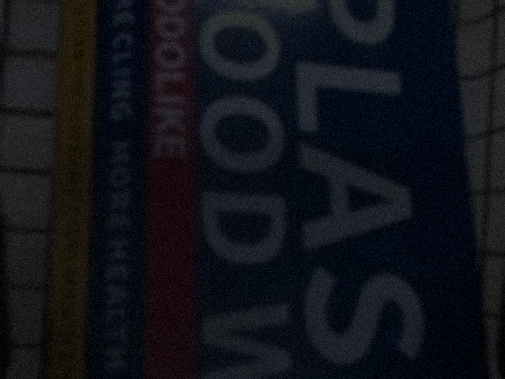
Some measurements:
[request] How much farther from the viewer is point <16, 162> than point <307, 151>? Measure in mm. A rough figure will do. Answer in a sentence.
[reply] Point <16, 162> is 84 millimeters farther back.
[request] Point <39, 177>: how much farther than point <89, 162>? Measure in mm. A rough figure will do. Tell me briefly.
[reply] Roughly 99 millimeters farther from the camera.
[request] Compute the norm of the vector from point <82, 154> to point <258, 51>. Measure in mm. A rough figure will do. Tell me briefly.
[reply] 28 millimeters
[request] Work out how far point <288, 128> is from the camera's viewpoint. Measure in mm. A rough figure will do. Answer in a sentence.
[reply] I'd say 96 millimeters.
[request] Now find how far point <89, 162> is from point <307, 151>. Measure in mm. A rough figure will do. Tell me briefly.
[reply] Straight line: 27 millimeters.
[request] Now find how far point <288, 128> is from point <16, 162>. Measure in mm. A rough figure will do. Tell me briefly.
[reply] 100 millimeters
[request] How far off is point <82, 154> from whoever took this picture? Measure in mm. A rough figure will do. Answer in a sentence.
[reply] I'd estimate 80 millimeters.
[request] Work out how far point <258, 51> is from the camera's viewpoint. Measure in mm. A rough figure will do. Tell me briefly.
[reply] About 98 millimeters.
